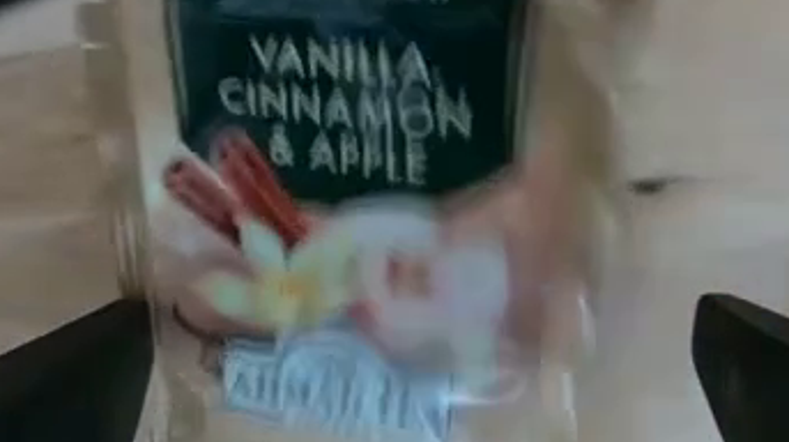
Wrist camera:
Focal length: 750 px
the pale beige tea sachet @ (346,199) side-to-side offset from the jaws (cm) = 1.2 to the left
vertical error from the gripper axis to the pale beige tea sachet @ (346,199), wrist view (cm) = 2.1 up
